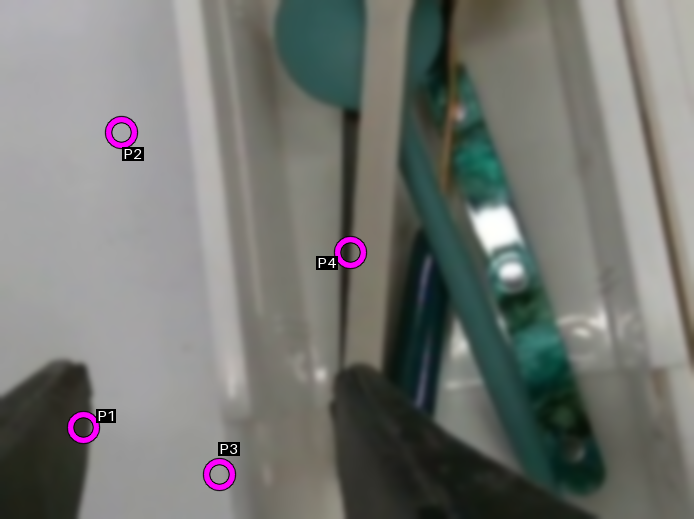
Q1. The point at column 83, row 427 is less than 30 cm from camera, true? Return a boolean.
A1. True

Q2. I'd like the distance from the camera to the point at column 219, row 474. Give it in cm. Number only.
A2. 25.7

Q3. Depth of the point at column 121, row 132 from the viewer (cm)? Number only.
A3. 28.0

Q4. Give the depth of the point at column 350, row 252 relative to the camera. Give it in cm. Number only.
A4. 24.0

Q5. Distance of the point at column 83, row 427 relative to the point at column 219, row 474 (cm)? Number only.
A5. 11.7

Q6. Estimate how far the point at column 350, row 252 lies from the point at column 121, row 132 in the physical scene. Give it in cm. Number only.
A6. 9.2

